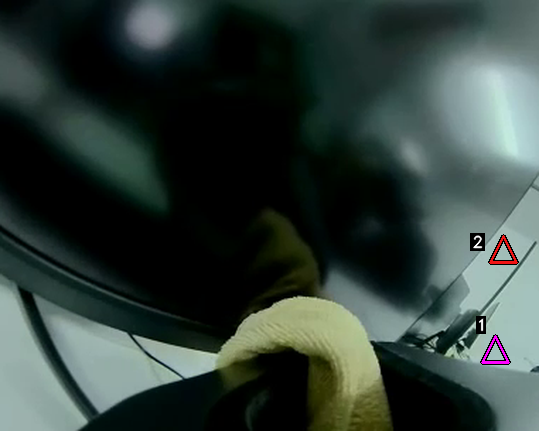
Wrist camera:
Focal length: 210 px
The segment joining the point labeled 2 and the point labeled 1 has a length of 1.44 meters.
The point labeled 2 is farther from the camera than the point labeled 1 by 0.45 meters.
